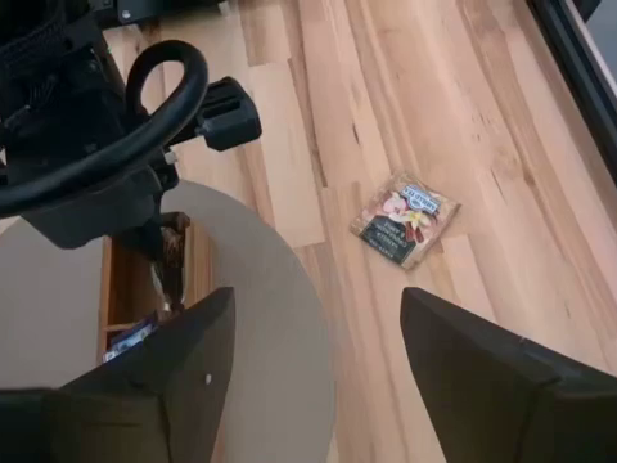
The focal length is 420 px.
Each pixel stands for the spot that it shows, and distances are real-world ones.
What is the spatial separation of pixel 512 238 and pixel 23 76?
0.357 m

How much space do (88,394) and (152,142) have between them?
0.380 feet

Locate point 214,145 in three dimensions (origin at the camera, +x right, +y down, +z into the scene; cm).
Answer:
(-5.2, -4.7, 22.8)

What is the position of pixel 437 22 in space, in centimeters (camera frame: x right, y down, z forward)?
(13.3, -21.7, 44.1)

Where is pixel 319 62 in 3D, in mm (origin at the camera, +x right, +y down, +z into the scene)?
(11, -176, 436)

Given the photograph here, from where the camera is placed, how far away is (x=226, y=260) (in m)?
0.371

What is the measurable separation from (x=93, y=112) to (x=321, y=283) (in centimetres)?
23.3

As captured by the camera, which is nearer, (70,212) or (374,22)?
(70,212)

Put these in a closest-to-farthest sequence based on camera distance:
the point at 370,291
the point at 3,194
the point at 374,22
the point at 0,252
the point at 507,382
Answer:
the point at 507,382 < the point at 3,194 < the point at 370,291 < the point at 0,252 < the point at 374,22

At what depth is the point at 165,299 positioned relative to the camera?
29.4 cm

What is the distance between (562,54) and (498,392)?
43.7cm

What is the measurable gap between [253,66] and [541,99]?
284mm

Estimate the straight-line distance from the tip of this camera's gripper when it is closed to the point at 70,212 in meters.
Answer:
0.125

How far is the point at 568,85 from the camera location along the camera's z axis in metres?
0.403

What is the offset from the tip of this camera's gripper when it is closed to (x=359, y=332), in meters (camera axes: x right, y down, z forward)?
(0.037, 0.063, 0.235)

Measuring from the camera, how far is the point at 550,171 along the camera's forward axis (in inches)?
14.92

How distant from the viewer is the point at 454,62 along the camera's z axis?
1.389 feet

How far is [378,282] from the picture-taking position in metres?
0.357

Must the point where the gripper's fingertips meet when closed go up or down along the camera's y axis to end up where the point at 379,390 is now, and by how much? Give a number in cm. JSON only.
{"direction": "down", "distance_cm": 10.5}

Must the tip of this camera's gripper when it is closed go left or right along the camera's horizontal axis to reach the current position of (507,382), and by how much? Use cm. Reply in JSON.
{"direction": "right", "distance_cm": 2.7}

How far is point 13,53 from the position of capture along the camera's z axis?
15.9cm

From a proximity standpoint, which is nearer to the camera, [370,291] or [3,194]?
[3,194]

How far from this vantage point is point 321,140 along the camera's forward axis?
405mm

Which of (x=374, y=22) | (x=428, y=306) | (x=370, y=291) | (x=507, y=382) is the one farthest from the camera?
(x=374, y=22)

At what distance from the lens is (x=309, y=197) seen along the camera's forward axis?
38.6cm

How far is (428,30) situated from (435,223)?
0.704ft

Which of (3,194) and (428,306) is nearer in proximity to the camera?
(428,306)
